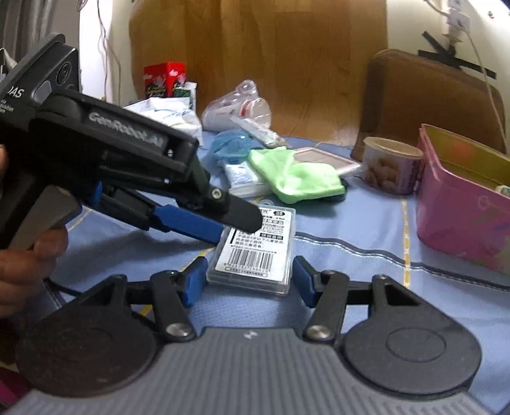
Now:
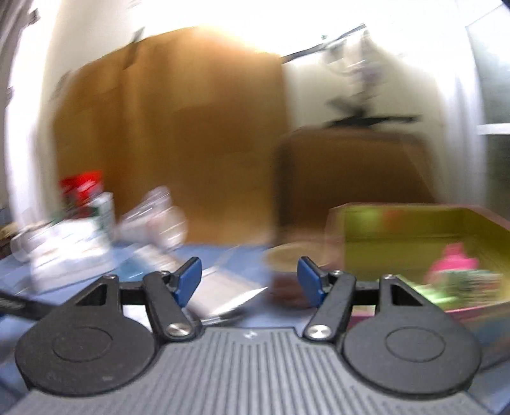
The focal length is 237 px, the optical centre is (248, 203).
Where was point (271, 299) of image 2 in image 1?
[369, 177]
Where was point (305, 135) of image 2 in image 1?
[398, 55]
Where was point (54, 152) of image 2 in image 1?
[131, 49]
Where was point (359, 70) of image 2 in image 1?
[453, 13]
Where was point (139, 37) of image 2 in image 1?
out of view
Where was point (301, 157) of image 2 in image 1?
[393, 73]
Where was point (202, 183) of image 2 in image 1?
[294, 80]
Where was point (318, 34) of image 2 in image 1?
out of view
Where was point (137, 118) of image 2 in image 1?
[230, 16]
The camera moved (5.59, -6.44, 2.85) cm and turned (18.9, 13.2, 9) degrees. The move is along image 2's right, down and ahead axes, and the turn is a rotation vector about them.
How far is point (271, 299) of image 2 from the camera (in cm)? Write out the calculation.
Match in image 1: (369, 177)
Lens distortion: too large to triangulate
Depth by eye ≈ 25.3 cm
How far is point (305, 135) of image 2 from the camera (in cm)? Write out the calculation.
Match in image 1: (398, 55)
Lens distortion: too large to triangulate
Depth by eye ≈ 44.6 cm
